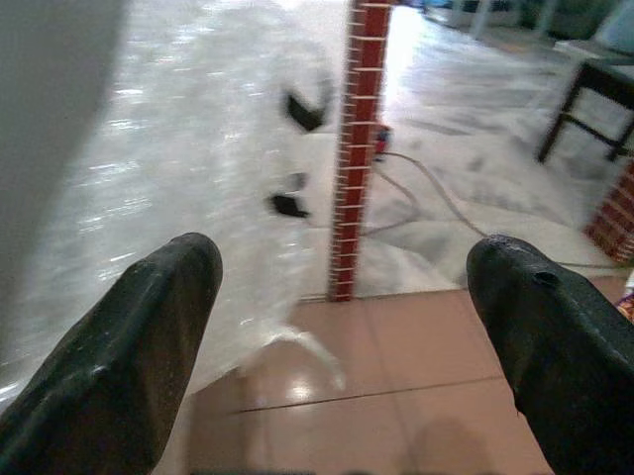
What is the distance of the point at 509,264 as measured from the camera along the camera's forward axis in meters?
0.085

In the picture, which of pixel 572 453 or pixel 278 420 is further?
pixel 278 420

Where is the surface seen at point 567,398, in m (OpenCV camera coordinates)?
(0.041, 0.027, 0.067)

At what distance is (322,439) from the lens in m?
0.812

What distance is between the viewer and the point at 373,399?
869 mm

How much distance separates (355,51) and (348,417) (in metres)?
0.708

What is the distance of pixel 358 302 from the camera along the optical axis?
1.055 meters

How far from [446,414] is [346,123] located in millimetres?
641

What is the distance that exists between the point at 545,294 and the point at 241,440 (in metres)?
0.860

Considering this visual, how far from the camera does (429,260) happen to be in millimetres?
1192

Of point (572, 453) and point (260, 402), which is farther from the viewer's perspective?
point (260, 402)

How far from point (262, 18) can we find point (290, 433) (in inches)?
31.30

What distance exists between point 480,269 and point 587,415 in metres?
0.040

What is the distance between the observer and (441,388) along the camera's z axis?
35.20 inches

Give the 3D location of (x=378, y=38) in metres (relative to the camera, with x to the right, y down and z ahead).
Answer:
(0.096, -0.327, 0.657)

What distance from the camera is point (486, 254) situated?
9.6 centimetres

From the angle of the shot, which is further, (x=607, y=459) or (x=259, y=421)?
(x=259, y=421)

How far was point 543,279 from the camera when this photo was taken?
0.076 metres

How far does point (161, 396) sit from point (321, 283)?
955 mm

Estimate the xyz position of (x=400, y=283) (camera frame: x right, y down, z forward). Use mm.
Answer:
(222, 127, 1112)

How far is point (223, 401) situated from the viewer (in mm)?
852
